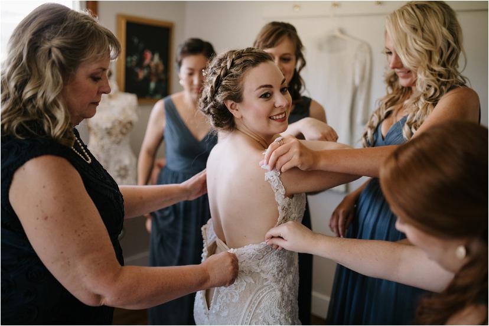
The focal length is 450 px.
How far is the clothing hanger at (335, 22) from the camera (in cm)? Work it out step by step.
Edges: (331, 1), (339, 37)
True size ≈ 24.3 cm
Size in the image = √((339 - 331)² + (37 - 1)²) = 37 px
Depth = focal length · true size / size in the image = 450 · 24.3 / 37 = 295.5 cm
